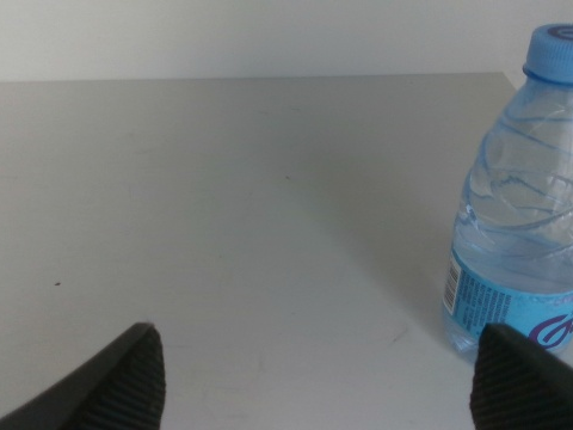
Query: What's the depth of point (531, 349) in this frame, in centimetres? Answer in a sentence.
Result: Looking through the camera, point (531, 349) is about 9.9 cm away.
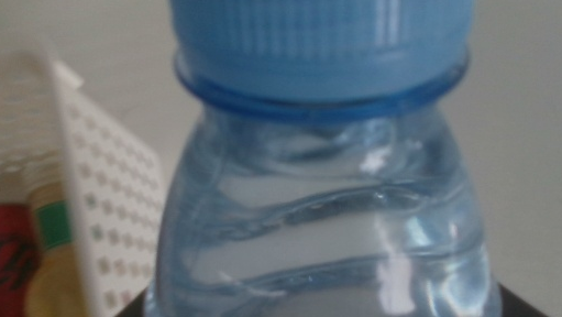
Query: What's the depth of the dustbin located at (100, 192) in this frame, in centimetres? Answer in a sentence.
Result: Looking through the camera, the dustbin located at (100, 192) is about 25.2 cm away.
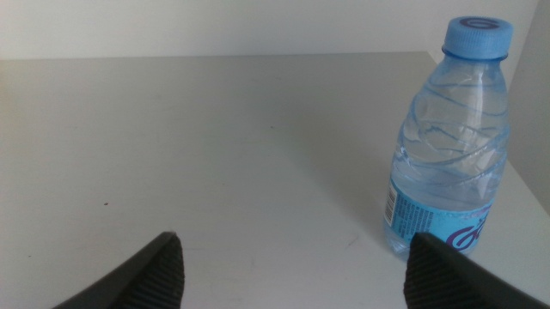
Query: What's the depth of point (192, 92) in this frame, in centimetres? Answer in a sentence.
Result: Looking through the camera, point (192, 92) is about 51.5 cm away.
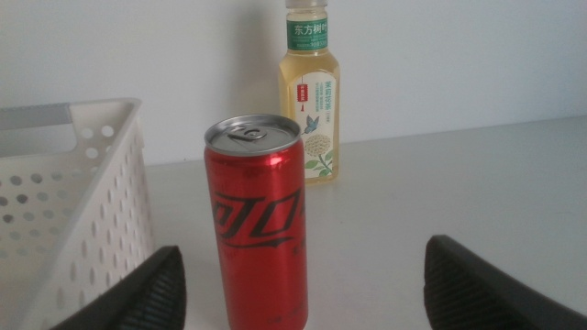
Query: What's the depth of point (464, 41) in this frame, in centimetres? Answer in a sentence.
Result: Looking through the camera, point (464, 41) is about 52.8 cm away.
